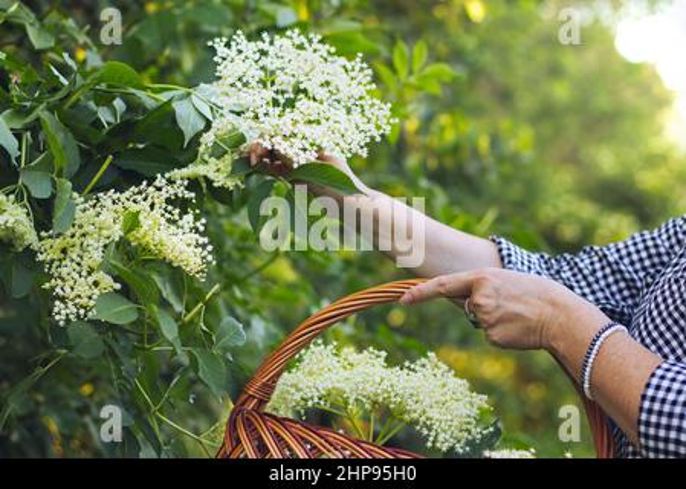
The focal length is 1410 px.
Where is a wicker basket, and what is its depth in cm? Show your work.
Location: (318, 439)
Opposite edges: (236, 402), (596, 405)
Span in pixels = sqrt((596 - 236)^2 + (405 - 402)^2) = 360 px
Real span ≈ 34.1 cm
Distance from the camera = focal length * real span / span in pixels = 1410 * 34.1 / 360 = 133.6 cm
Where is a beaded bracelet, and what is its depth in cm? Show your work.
Location: (593, 353)
Opposite edges: (584, 393), (610, 323)
Span in pixels = sqrt((610 - 584)^2 + (393 - 323)^2) = 75 px
Real span ≈ 6.8 cm
Distance from the camera = focal length * real span / span in pixels = 1410 * 6.8 / 75 = 127.8 cm
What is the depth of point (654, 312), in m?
1.377
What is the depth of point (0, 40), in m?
1.778
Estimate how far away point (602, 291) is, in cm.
152.2
